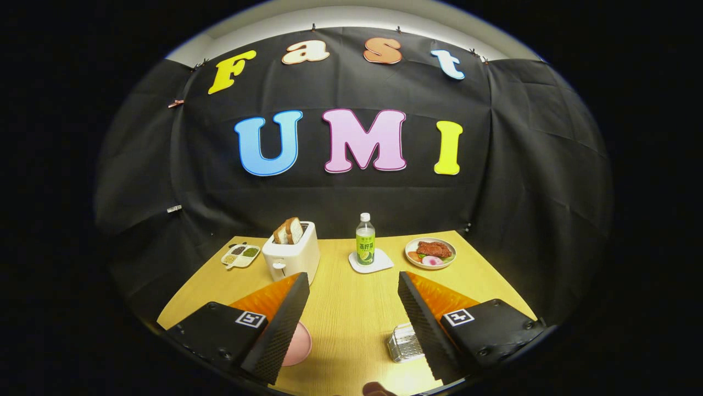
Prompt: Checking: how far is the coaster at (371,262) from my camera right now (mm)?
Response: I'd say 585 mm.

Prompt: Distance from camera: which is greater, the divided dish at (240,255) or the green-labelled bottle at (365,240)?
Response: the divided dish

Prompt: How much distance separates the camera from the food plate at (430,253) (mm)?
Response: Roughly 582 mm from the viewpoint.

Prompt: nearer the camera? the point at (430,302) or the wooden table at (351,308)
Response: The point at (430,302), I think.

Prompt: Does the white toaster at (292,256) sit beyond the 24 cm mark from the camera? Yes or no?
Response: Yes.

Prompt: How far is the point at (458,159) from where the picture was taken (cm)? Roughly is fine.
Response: 73 cm from the camera.

